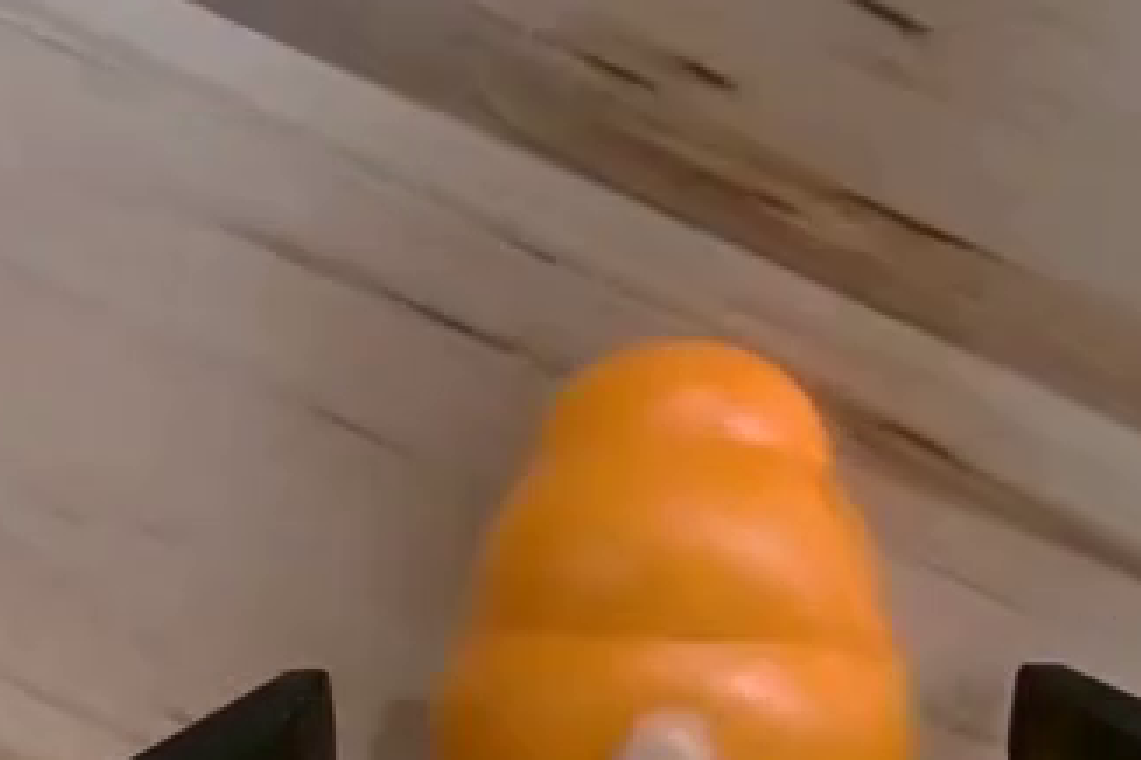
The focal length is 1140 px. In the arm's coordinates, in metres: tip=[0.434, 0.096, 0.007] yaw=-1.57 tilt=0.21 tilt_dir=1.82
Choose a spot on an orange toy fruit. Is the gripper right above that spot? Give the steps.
Orange toy fruit: pixel (677, 740)
Spot straight below the gripper: (687, 714)
Offset right in the picture ≈ 0.001 m
Offset up in the picture ≈ 0.011 m, after correcting for the viewing angle (in raw pixels, the point is below the landing spot)
Picture right, in the arm's axes = (cos(yaw), sin(yaw)) = (cos(-1.57), sin(-1.57)) = (0.001, -1.000)
Picture up, in the arm's axes = (-sin(yaw), cos(yaw)) = (1.000, 0.001)
Move = offset right * picture right + offset up * picture up = 0.001 * (0.001, -1.000) + 0.011 * (1.000, 0.001) = (0.011, -0.001) m
Target = tip + move = (0.434, 0.096) + (0.011, -0.001) = (0.445, 0.095) m
Length of the move = sqrt(0.011^2 + (-0.001)^2) = 0.011 m
Lined up (within 0.02 m)? 0.011 < 0.02, so yes
